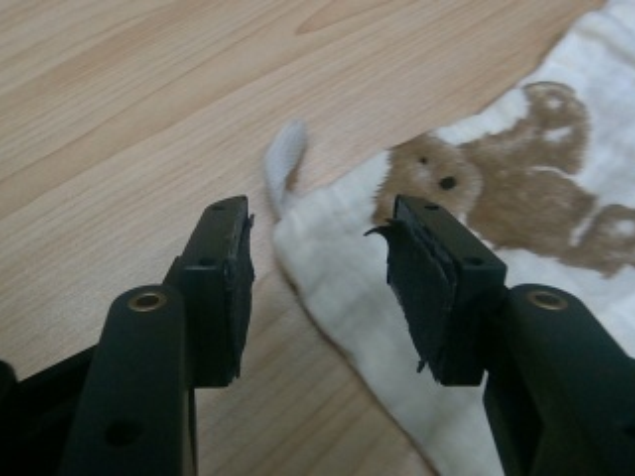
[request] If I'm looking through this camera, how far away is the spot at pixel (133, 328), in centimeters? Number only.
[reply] 6.5
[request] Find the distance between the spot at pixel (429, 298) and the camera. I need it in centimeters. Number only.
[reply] 8.6
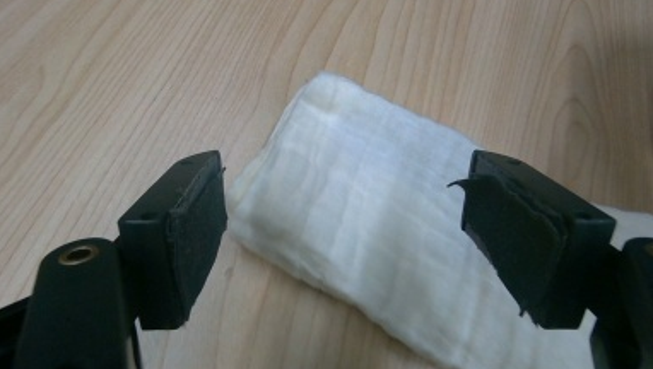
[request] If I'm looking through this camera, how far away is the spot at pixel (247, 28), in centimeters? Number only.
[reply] 18.2
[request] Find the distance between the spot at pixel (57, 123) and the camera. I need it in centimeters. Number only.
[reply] 15.3
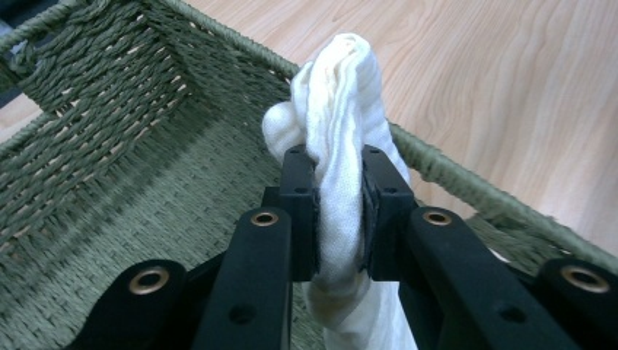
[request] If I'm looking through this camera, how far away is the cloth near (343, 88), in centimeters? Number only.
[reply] 10.2
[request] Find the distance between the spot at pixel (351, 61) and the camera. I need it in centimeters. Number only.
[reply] 10.5
